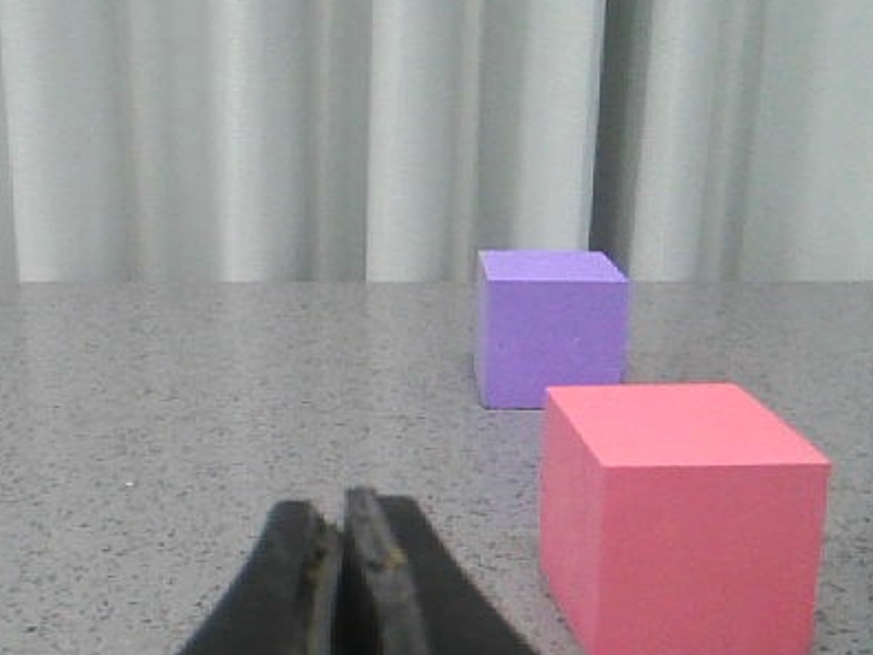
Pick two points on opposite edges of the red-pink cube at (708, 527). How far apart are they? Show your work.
Real span ≈ 8.2 cm
Endpoints: (541, 527), (821, 527)
Span in the image = 821 - 541 = 280 px
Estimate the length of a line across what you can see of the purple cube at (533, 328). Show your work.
Real span ≈ 6.5 cm
Endpoints: (480, 327), (627, 331)
Span in the image = √((627 - 480)² + (331 - 327)²) = 147 px
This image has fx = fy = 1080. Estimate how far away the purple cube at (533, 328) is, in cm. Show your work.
Distance = focal length · real span / span in the image = 1080 · 6.5 / 147 = 47.8 cm
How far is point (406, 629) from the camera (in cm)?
8.4
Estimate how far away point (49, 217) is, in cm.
71.7
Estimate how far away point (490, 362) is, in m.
0.485
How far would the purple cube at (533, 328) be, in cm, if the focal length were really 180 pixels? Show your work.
Distance = focal length · real span / span in the image = 180 · 6.5 / 147 = 8.0 cm
